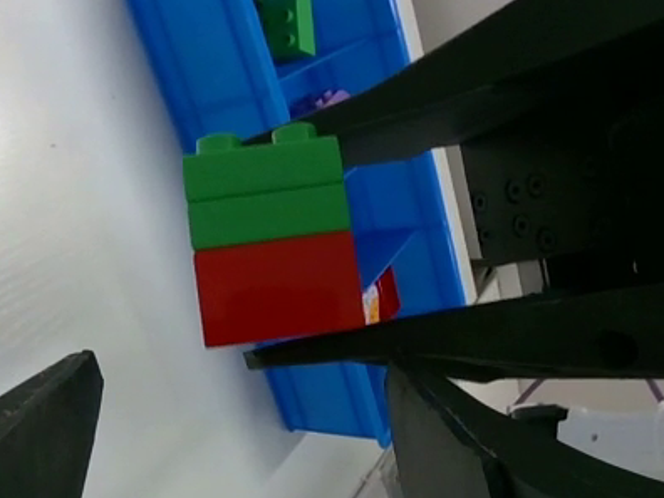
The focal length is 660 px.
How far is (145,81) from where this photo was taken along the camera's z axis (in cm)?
39.9

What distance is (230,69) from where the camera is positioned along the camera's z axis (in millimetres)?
380

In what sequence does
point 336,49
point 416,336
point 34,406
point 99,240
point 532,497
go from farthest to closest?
point 336,49 → point 99,240 → point 416,336 → point 34,406 → point 532,497

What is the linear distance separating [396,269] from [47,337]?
13.75 inches

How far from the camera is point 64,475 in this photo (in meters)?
0.12

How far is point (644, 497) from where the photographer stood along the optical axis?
0.220 ft

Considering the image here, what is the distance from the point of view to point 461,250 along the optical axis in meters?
0.84

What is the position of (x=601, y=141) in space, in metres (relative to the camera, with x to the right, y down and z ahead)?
(0.064, -0.026, 0.166)

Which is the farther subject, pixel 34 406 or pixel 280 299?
pixel 280 299

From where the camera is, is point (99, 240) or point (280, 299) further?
point (99, 240)

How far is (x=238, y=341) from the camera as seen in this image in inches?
4.91

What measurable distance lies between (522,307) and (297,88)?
422 mm

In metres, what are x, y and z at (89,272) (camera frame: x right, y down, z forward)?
(-0.134, 0.013, 0.352)

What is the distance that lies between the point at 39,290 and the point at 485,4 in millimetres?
630

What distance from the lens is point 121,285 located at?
1.213ft

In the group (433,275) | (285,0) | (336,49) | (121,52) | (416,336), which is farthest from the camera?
(433,275)

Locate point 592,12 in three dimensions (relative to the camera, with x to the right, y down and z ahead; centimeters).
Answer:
(5.1, -4.7, 13.7)

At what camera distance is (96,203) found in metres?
0.36

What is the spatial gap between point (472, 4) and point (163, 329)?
1.870 feet

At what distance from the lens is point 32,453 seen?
103 mm

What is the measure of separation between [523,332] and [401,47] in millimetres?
417

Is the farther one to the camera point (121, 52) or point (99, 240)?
point (121, 52)
